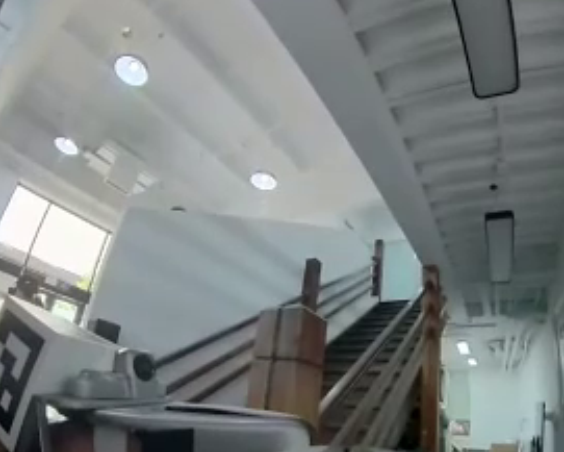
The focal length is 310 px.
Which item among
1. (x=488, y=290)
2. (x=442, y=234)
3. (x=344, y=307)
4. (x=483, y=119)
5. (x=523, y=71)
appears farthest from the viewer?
(x=344, y=307)

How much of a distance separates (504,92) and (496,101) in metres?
0.53

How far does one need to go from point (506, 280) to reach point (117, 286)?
11.237 feet

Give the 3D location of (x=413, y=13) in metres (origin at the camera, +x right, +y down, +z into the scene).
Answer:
(0.575, -1.058, 1.343)

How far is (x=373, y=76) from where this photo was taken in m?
1.68

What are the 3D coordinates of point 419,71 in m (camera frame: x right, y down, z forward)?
(0.715, -0.882, 1.595)

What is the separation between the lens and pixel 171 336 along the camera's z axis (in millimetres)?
2273

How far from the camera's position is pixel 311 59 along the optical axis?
1517mm

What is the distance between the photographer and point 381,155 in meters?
1.95

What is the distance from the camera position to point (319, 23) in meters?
1.37

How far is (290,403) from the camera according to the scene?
2.526ft

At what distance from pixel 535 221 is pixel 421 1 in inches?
86.02

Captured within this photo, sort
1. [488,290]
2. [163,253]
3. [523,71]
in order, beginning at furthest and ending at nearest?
[488,290], [163,253], [523,71]

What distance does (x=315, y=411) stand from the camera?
0.83 m

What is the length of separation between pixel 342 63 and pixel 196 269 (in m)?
1.91

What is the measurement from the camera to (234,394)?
2.47 metres

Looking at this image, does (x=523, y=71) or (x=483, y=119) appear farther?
(x=483, y=119)

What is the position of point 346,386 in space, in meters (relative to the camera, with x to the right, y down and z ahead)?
(0.240, 0.628, 1.107)

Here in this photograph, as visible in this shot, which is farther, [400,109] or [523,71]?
[400,109]

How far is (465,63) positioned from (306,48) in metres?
0.83

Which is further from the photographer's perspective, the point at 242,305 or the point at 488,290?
the point at 488,290

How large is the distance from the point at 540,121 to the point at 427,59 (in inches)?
32.87

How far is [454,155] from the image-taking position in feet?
6.58
